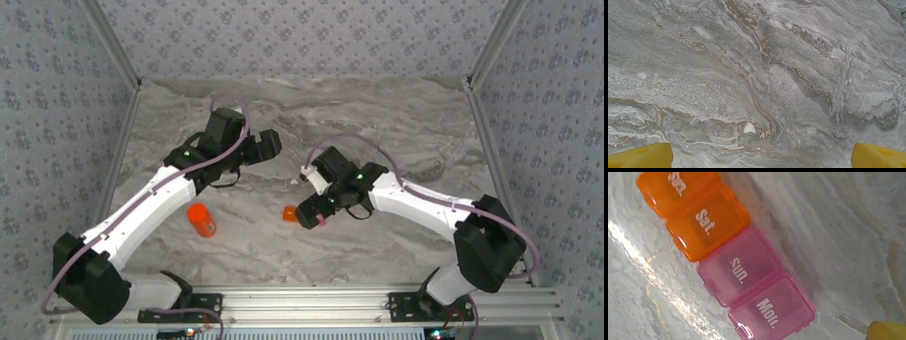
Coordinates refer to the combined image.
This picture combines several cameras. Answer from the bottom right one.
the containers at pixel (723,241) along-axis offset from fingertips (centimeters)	6
